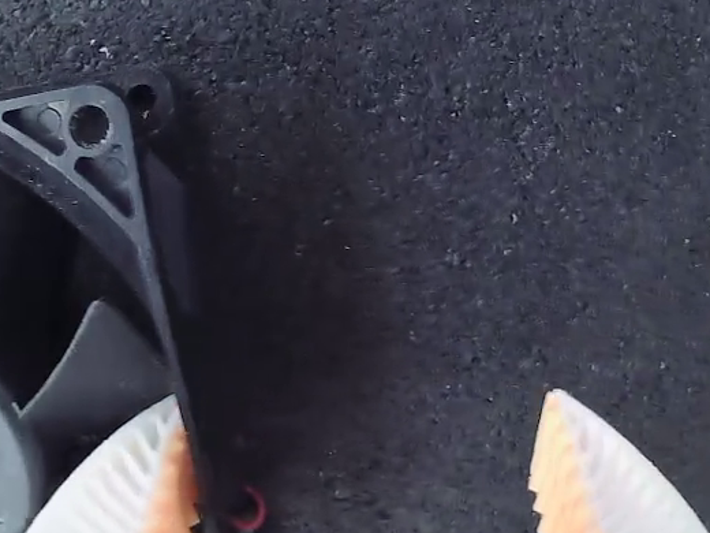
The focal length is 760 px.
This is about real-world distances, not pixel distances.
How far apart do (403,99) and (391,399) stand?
4.9 centimetres

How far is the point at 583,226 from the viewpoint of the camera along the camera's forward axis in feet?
0.38

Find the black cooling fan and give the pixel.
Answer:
[38, 361]

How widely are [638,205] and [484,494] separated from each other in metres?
0.06

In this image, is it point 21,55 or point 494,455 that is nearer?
point 21,55

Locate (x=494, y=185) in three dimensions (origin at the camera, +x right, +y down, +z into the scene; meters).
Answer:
(0.021, -0.012, 0.113)

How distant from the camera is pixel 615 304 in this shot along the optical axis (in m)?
0.12

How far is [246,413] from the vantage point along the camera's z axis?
12.4 cm

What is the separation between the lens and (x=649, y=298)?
120 mm

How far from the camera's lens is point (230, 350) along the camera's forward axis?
120 millimetres

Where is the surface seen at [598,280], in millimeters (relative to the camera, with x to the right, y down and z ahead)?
(40, 2, 119)

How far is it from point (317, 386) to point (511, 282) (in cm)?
3.6

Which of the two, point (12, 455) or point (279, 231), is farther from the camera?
point (279, 231)

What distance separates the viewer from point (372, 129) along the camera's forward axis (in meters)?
0.11

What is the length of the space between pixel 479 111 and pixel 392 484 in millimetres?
66

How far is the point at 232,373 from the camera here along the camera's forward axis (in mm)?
122

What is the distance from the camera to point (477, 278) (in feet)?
0.39
